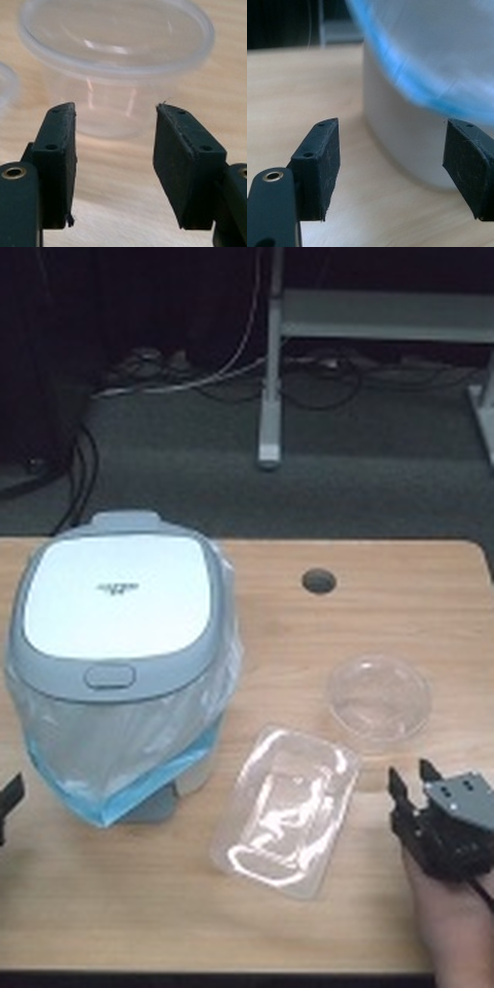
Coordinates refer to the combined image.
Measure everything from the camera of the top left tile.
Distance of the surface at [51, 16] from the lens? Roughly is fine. It's about 18 cm away.
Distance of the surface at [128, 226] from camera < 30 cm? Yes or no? yes
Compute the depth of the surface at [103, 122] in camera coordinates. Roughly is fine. That's 20 cm.
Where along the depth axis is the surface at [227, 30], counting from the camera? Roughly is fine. Estimated at 33 cm.
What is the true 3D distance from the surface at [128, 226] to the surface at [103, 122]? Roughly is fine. Close to 8 cm.
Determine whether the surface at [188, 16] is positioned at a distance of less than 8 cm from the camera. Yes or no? no
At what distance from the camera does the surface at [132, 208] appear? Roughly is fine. Roughly 16 cm.
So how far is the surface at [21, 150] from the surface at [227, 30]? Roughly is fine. Roughly 26 cm.
